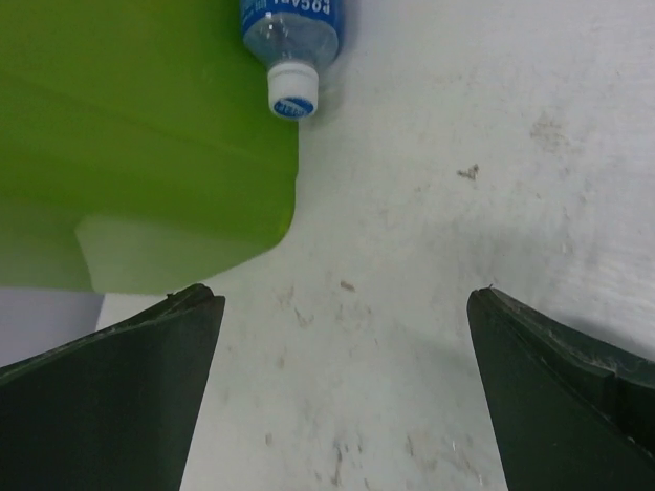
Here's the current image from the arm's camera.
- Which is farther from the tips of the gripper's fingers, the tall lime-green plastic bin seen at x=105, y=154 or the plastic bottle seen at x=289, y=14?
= plastic bottle
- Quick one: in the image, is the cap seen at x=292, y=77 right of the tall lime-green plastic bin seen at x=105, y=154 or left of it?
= right
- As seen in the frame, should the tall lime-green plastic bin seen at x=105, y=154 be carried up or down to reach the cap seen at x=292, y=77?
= up
